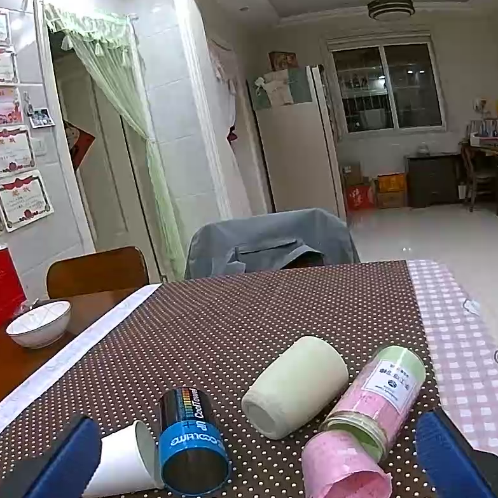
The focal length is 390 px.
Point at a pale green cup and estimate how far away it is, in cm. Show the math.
Pixel: (296, 385)
Opposite edges: (253, 427), (336, 351)
Apparent size = √((336 - 253)² + (427 - 351)²) = 113 px
True size ≈ 12.1 cm
Distance from the camera = focal length · true size / apparent size = 390 · 12.1 / 113 = 41.8 cm
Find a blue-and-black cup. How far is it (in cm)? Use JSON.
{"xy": [191, 443], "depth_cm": 33.1}
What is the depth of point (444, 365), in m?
0.458
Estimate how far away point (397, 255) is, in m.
2.996
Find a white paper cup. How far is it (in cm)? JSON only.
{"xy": [121, 467], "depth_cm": 33.3}
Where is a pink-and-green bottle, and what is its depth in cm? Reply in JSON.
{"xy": [375, 395], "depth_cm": 34.2}
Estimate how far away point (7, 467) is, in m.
0.411
